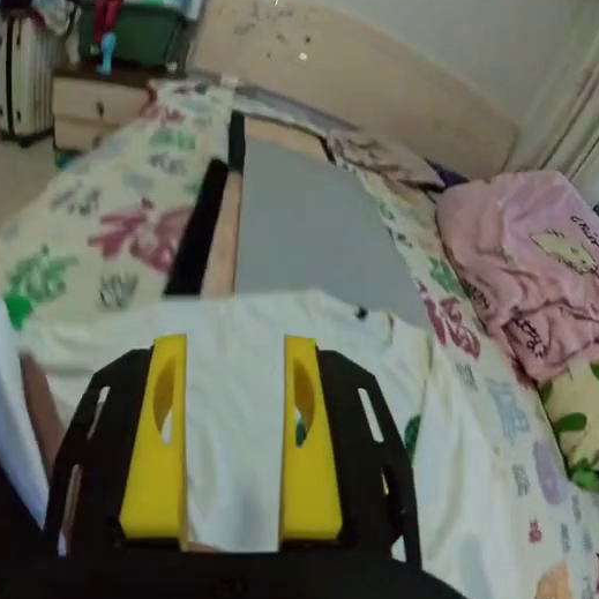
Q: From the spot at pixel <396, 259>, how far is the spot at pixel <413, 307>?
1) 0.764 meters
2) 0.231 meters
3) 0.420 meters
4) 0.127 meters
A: 2
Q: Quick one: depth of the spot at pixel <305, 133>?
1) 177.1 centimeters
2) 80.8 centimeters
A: 1
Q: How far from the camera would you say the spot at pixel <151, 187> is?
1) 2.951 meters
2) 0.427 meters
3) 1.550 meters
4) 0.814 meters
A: 4
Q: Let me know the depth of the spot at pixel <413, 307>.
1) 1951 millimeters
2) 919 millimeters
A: 2
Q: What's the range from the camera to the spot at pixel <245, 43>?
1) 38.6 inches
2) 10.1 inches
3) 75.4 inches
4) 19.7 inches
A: 3
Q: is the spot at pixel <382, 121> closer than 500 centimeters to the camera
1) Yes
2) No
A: 1
